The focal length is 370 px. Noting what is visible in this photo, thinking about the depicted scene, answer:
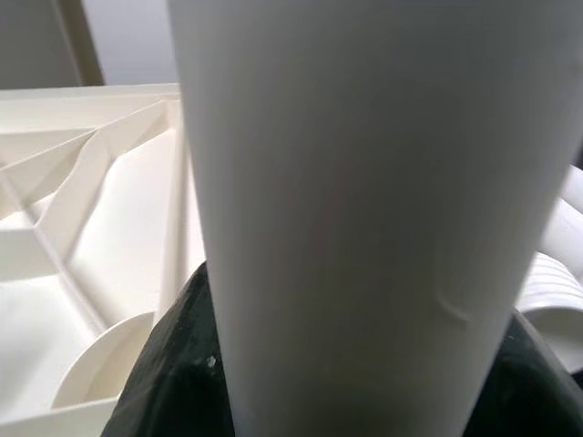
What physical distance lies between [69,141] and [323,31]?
38.7 cm

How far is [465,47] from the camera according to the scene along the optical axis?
40 millimetres

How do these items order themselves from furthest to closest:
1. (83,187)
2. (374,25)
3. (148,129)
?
(148,129)
(83,187)
(374,25)

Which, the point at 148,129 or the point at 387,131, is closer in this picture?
the point at 387,131

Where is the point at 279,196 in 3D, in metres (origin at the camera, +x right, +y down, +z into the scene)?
(-0.001, -0.002, 0.049)

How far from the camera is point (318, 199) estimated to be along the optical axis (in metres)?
0.05

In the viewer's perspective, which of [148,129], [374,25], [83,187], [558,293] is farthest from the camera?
[148,129]

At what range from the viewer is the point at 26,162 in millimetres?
313

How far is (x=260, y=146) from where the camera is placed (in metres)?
0.05

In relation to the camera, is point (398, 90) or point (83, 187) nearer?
point (398, 90)

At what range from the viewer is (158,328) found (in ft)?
0.21

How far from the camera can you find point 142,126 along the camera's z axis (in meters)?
0.40

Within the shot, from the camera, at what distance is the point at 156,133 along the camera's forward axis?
388 mm

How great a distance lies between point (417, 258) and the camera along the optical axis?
0.164 ft

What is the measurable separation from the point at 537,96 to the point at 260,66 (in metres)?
0.04

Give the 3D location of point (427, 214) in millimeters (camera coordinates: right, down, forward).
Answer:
(18, 0, 48)

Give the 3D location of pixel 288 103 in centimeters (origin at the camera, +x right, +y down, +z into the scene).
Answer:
(0.0, -1.3, 4.4)

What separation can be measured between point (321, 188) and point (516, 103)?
2.6cm

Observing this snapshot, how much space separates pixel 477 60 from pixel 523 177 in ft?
0.07

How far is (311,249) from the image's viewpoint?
5.0 centimetres

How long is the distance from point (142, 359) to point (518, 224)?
0.07 metres
